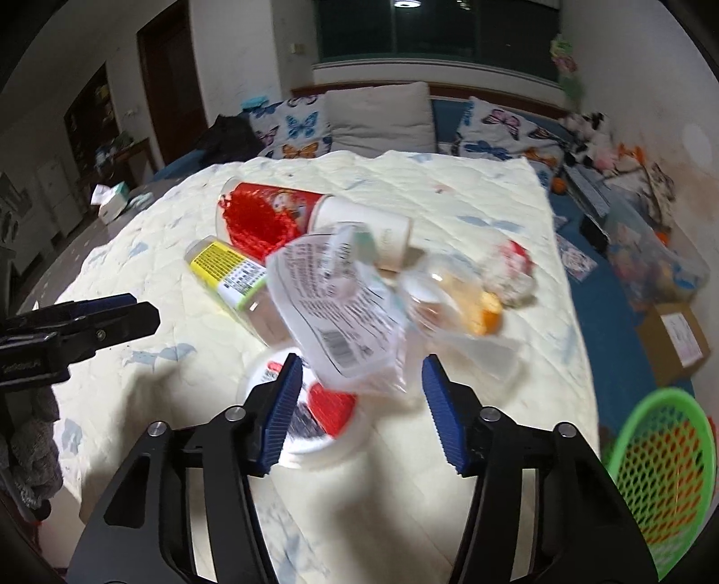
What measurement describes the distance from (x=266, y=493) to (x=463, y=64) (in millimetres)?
2417

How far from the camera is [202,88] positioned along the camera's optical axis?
1.503 m

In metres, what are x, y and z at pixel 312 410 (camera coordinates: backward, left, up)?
(-0.154, 0.030, -0.073)

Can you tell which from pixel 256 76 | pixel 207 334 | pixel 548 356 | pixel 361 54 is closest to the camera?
pixel 548 356

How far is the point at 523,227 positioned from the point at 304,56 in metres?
2.328

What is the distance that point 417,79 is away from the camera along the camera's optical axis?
1649 millimetres

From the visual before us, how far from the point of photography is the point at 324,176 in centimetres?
45.7

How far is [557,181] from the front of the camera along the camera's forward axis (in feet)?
3.528

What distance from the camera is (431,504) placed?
121 millimetres

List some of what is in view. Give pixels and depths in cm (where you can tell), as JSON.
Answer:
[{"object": "green mesh basket", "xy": [661, 472]}, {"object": "red paper cup", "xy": [288, 202]}, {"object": "strawberry-lid tub", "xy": [328, 409], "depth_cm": 15.4}, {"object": "yellow-green label", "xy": [229, 270], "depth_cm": 20.0}, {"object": "clear printed wrapper", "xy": [333, 310]}, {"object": "clear storage bin", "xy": [652, 256]}]

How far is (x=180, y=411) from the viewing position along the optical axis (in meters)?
0.167

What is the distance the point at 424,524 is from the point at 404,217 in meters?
0.236

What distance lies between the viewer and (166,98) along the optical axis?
5.282ft

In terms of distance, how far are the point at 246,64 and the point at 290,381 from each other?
221.7cm

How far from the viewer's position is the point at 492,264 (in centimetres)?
21.6

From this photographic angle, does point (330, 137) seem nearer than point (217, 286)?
No

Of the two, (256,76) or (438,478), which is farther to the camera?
(256,76)

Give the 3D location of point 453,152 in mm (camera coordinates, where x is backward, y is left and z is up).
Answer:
(-1287, -483, 732)
